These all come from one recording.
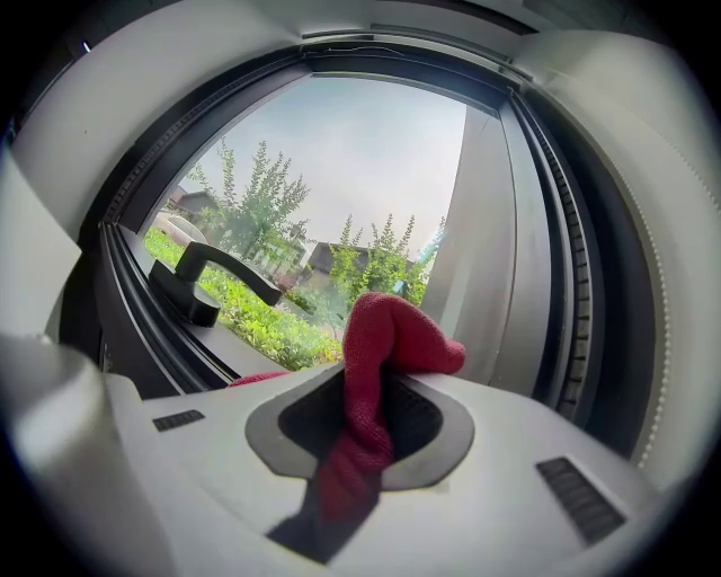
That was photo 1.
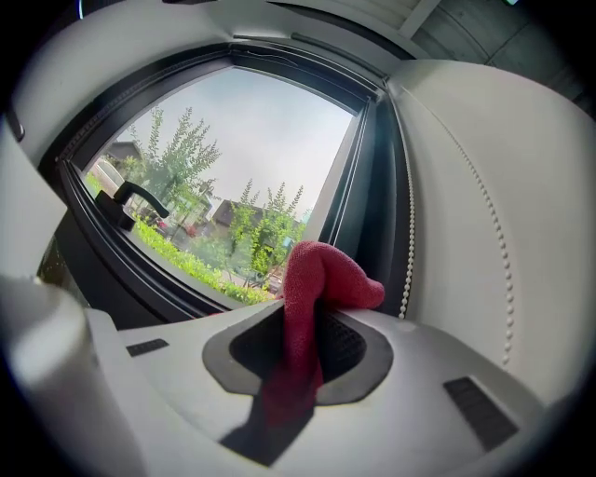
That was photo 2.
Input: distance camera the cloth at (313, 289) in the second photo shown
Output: About 0.092 meters.
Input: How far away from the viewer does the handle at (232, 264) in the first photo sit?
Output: About 0.120 meters.
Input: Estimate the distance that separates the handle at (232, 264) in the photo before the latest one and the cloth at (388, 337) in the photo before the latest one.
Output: About 0.134 meters.
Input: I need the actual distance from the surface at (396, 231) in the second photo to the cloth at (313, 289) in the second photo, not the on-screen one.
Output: About 0.111 meters.
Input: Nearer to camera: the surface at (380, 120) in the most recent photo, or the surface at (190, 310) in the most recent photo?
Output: The surface at (190, 310) in the most recent photo.
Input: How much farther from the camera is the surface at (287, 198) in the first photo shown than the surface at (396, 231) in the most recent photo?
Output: 2.644 meters.
